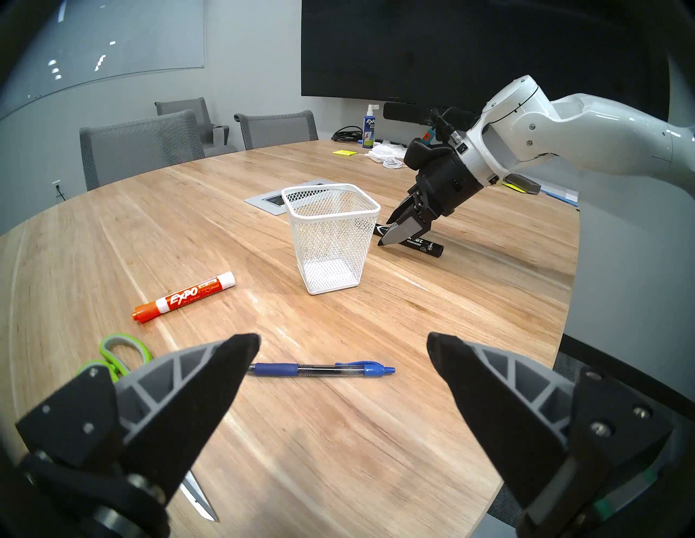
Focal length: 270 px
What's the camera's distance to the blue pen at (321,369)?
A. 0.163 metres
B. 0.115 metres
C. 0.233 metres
C.
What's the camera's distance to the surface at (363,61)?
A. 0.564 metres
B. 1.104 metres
B.
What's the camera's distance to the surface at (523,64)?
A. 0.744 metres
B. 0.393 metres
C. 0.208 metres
A.
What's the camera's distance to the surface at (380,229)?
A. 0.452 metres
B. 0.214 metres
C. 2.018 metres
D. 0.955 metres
A.
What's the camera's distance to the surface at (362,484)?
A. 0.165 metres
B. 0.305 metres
A.
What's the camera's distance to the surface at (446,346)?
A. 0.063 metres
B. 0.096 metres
B.
